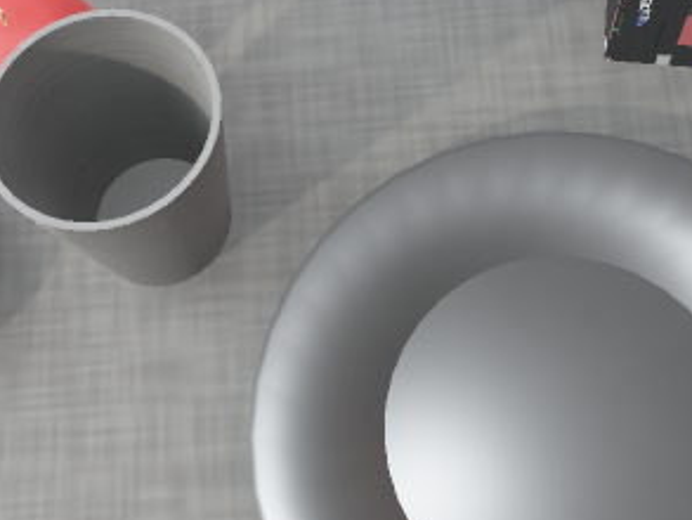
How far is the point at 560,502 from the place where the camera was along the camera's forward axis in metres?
0.470

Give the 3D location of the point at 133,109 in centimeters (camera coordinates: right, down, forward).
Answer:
(-9.0, -6.4, 49.4)

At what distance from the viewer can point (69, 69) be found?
45.9 cm

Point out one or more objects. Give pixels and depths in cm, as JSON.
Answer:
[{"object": "cup", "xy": [114, 143], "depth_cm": 51.0}, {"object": "plate", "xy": [572, 450], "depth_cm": 47.6}]

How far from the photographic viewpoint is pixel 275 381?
48.3cm

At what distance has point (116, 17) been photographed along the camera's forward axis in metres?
0.438

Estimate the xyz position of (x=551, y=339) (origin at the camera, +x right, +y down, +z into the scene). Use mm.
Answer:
(86, 33, 491)

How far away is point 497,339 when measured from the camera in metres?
0.493

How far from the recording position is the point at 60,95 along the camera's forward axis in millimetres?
466

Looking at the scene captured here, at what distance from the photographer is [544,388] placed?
1.591ft

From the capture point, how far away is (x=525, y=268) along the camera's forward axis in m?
0.502
